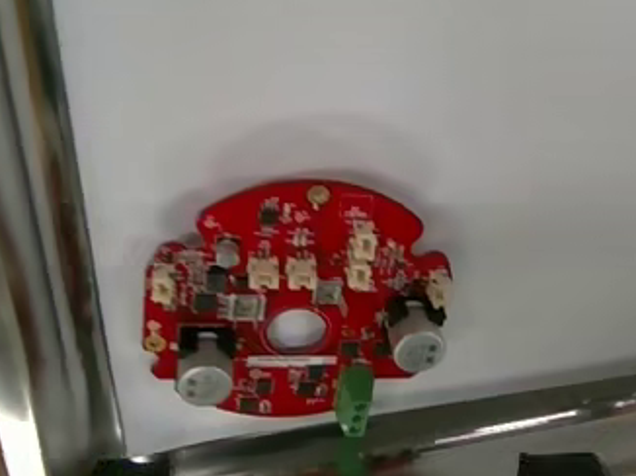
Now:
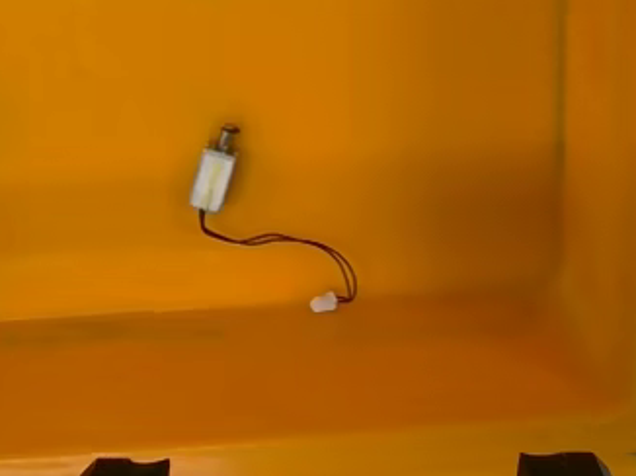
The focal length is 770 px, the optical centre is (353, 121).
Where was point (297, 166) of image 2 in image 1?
out of view
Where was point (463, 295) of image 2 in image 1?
out of view
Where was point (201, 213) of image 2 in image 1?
out of view
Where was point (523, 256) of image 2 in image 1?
out of view
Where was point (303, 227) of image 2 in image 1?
out of view
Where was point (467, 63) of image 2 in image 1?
out of view
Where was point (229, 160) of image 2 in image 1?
out of view
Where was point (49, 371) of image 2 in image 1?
out of view
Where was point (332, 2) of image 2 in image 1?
out of view
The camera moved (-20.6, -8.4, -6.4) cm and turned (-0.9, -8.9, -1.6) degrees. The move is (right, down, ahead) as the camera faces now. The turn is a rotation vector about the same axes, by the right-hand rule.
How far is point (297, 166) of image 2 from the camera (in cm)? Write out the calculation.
Match in image 1: out of view, so can't triangulate
Depth ≈ 25.9 cm
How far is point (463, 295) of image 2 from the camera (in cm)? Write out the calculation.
Match in image 1: out of view, so can't triangulate
Depth ≈ 27.5 cm
